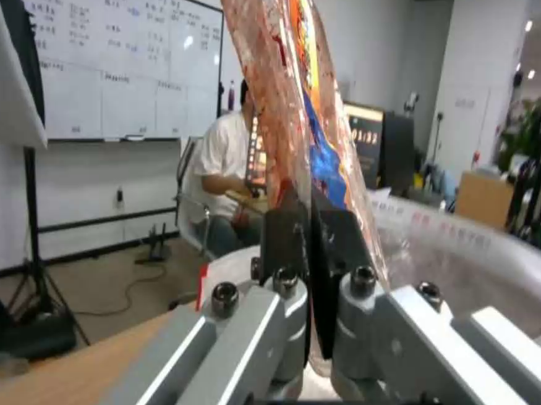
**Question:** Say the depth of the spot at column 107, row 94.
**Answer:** 2.458m

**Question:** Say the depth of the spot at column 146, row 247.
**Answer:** 3.025m

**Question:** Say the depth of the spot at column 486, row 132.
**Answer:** 4.605m

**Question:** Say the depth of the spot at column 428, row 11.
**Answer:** 5.344m

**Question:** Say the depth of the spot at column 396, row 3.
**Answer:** 5.360m

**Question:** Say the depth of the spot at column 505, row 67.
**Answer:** 4.456m

